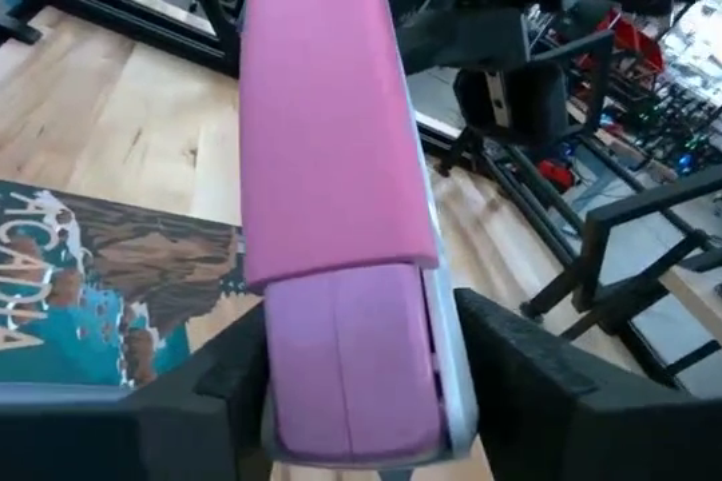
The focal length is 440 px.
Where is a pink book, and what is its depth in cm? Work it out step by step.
Location: (325, 159)
Edge pixels: (244, 243), (436, 221)
Apparent size = sqrt((436 - 244)^2 + (243 - 221)^2) = 193 px
Physical size: about 3.4 cm
Distance = focal length * physical size / apparent size = 440 * 3.4 / 193 = 7.8 cm
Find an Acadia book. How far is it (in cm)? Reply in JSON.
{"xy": [51, 289], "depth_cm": 25.2}
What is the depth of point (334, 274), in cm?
7.3
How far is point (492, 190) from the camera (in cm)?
72.0
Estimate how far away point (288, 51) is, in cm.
8.8
